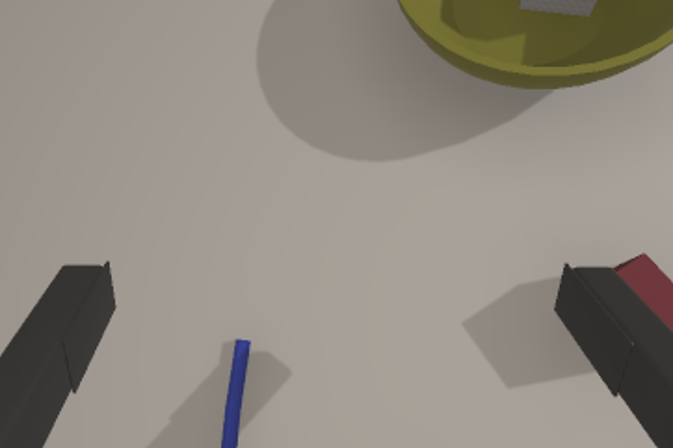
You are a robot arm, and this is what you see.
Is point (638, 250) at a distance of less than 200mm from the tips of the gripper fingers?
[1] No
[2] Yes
2
